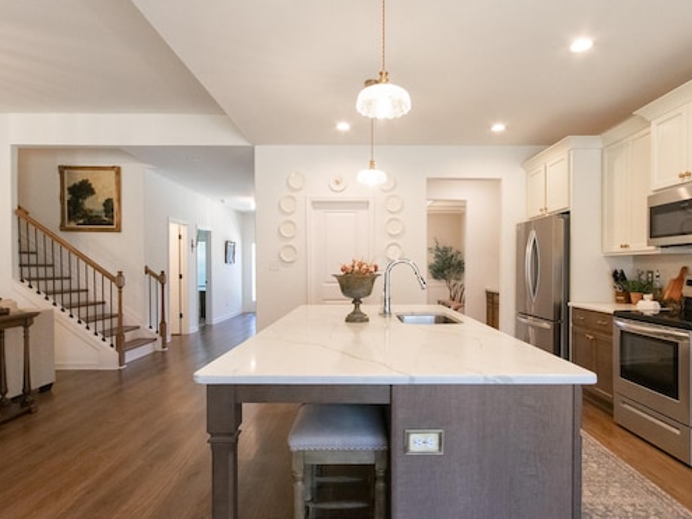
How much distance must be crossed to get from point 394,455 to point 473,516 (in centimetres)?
30

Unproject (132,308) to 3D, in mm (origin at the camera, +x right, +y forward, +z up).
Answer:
(-3012, 6051, -696)

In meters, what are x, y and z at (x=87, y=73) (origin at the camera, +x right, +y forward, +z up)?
(-2.13, 3.56, 1.54)

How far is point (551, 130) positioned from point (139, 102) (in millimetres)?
4201

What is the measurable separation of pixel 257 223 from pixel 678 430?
4.13m

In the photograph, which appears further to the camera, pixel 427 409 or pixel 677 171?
pixel 677 171

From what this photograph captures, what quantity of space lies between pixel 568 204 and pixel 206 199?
6617mm

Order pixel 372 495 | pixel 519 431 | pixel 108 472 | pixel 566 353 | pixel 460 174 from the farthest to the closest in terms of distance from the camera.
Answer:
pixel 460 174, pixel 566 353, pixel 108 472, pixel 372 495, pixel 519 431

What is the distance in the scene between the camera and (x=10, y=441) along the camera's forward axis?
2981 mm

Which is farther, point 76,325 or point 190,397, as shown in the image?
point 76,325

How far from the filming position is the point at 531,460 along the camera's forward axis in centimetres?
122

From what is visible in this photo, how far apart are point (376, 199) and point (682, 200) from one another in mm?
2849

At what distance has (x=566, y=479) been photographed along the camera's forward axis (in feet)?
3.98

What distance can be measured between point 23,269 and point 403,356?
5783 millimetres

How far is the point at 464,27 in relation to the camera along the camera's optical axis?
7.57 feet

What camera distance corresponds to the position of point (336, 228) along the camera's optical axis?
4.81 metres

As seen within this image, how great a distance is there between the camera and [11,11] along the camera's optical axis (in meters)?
2.67

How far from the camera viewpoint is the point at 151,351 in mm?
5968

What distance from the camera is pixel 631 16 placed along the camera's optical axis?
2123 millimetres

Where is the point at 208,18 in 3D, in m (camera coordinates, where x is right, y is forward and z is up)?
(-0.74, 2.29, 1.31)

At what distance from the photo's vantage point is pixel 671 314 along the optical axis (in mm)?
2744

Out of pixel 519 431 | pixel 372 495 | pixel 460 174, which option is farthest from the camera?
pixel 460 174

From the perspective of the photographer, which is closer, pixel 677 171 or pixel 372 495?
pixel 372 495
